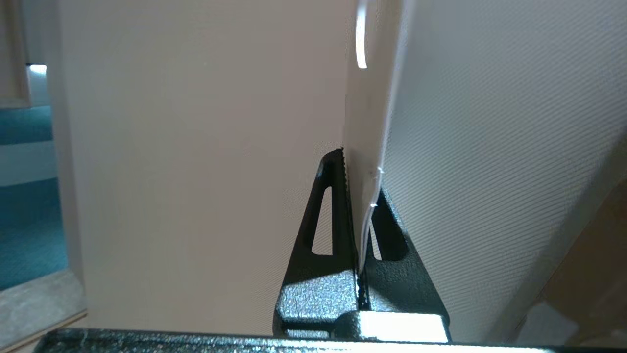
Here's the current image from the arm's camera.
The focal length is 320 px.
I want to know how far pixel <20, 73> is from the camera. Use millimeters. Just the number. 2102
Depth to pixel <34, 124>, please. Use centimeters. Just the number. 191.1
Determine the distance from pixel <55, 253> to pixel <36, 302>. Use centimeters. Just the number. 21.7
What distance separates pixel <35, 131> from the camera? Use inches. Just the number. 72.7
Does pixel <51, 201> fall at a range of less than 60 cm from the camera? nope
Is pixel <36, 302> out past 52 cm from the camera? yep
